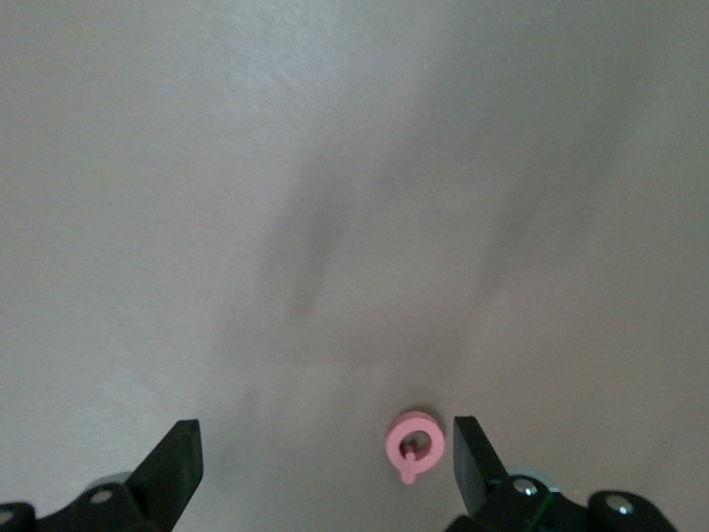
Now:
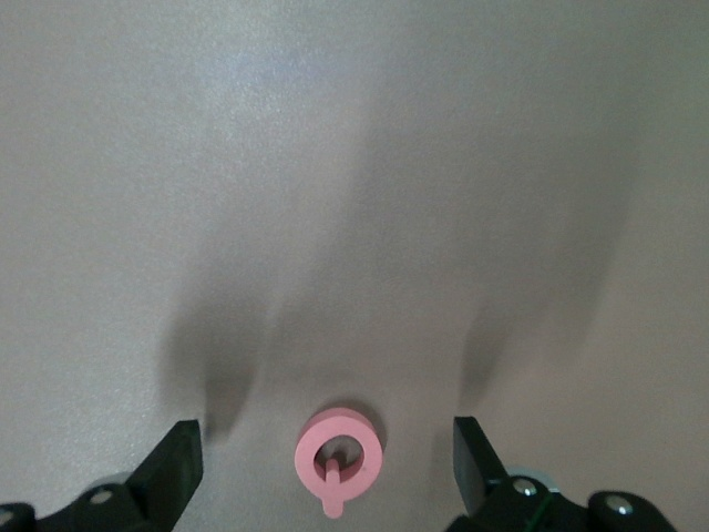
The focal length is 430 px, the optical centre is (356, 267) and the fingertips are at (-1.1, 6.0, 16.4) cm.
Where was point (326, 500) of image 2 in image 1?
[404, 472]
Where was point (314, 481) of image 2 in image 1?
[398, 459]
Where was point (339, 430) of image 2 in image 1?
[417, 427]
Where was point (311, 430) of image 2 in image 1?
[399, 426]
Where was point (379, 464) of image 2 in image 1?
[442, 450]
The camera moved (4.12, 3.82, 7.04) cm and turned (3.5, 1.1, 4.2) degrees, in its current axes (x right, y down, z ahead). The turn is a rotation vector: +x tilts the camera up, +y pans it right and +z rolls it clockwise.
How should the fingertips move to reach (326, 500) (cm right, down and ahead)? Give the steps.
Match in image 1: (404, 472)
Lens distortion: small
With the camera's turn undone = (404, 472) rotated by (-3.5, -1.1, -4.2) degrees = (413, 501)
Shift in x = 413 - 326 = 87 px
Pixels from centre = 413 - 356 = 57 px
Depth = (focal length * move right - pixels from centre * move ahead) / shift = (430 * 4.12 - 57 * 7.04) / 87 = (1771.6 - 401.28) / 87 = 1370.32 / 87 = 15.8 cm
Right of the camera = (x - centre x) * depth / focal length = (326 - 356) * 15.8 / 430 = -1.1 cm
Down from the camera = (y - centre y) * depth / focal length = (500 - 267) * 15.8 / 430 = 8.6 cm
From the fingertips = (right, down, depth) - fingertips = (-1.1, 8.6, 15.8) - (-1.1, 6.0, 16.4) = (0.0, 2.6, -0.6) cm
Would closing now pinch that exact spot? no
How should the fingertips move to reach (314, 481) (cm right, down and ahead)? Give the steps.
Match in image 1: (398, 459)
Lens distortion: small
With the camera's turn undone = (398, 459) rotated by (-3.5, -1.1, -4.2) degrees = (406, 488)
Shift in x = 406 - 314 = 92 px
Pixels from centre = 406 - 356 = 50 px
Depth = (focal length * move right - pixels from centre * move ahead) / shift = (430 * 4.12 - 50 * 7.04) / 92 = (1771.6 - 352) / 92 = 1419.6 / 92 = 15.4 cm
Right of the camera = (x - centre x) * depth / focal length = (314 - 356) * 15.4 / 430 = -1.5 cm
Down from the camera = (y - centre y) * depth / focal length = (481 - 267) * 15.4 / 430 = 7.7 cm
From the fingertips = (right, down, depth) - fingertips = (-1.5, 7.7, 15.4) - (-1.1, 6.0, 16.4) = (-0.4, 1.7, -1.0) cm
Would closing now pinch that exact spot? maybe
